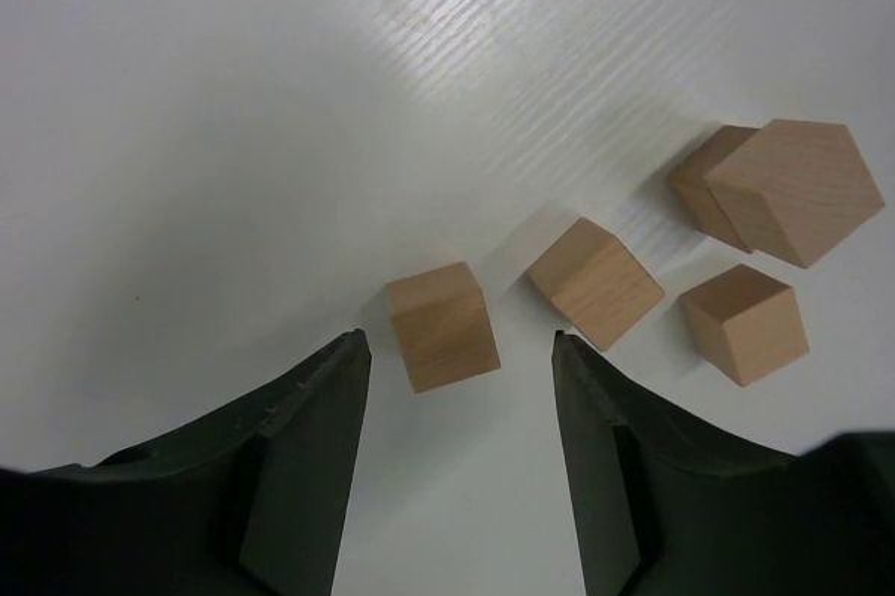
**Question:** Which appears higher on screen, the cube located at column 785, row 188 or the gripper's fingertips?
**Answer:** the cube located at column 785, row 188

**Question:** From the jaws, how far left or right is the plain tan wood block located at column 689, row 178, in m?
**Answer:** right by 0.078

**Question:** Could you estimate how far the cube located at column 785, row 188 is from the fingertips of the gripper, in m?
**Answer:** 0.098

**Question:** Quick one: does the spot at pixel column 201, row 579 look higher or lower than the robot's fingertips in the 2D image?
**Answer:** lower

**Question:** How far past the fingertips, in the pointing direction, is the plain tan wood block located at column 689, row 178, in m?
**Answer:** 0.071

